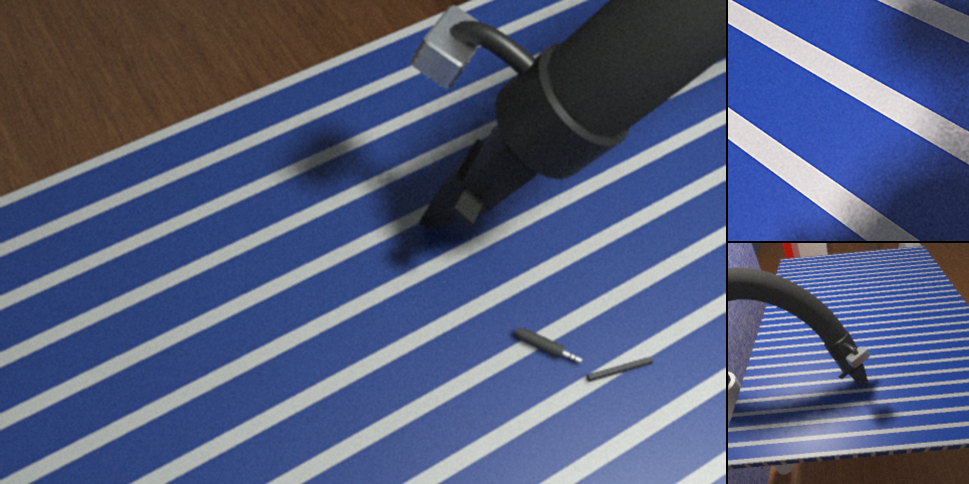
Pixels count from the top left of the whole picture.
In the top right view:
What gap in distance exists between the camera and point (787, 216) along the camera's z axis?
155mm

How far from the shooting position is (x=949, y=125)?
0.477ft

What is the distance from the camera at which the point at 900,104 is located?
15.4 centimetres

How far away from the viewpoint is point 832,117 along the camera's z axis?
0.532ft

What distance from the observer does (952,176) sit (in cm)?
13.9

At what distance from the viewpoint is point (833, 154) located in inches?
6.18

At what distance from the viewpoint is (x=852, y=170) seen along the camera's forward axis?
0.500 ft
